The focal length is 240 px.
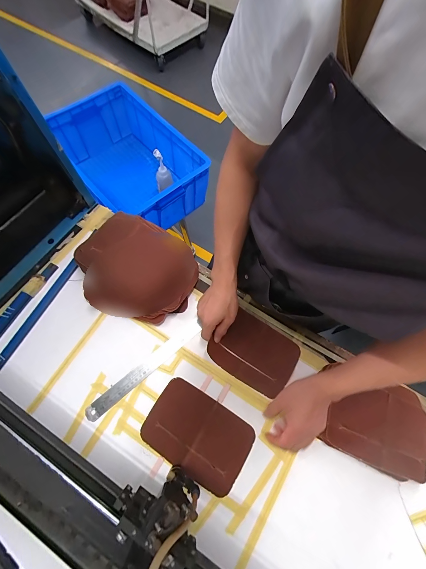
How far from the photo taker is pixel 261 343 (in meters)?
0.527

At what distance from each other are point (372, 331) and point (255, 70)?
34.0 cm

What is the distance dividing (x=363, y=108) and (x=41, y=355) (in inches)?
25.52

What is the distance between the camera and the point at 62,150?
0.477 metres

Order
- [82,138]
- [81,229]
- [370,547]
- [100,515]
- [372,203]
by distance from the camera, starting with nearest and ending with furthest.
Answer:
[372,203]
[100,515]
[370,547]
[81,229]
[82,138]

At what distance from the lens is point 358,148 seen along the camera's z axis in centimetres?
19.3

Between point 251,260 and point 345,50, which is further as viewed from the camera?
point 251,260

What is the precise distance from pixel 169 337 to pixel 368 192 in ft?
1.435

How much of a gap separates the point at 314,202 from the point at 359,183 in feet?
0.157

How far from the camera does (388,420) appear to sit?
1.499ft

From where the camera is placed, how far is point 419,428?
46.6 cm

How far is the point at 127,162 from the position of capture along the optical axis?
0.976 metres

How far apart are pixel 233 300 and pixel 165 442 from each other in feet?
0.974

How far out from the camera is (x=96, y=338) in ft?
1.662

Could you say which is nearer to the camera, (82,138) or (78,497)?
(78,497)

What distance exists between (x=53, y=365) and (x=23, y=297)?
0.161m

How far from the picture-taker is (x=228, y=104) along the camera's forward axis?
1.047ft

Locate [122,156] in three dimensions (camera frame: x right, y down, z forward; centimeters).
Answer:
(-37.5, -52.8, 98.8)

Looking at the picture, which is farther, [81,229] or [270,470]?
[81,229]

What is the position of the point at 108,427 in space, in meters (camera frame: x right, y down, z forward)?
(-0.200, 0.272, 0.456)

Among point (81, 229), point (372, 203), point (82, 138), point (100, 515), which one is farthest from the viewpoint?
point (82, 138)

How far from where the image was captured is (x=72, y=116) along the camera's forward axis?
2.698 ft

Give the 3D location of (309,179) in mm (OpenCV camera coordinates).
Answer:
(98, -107, 244)
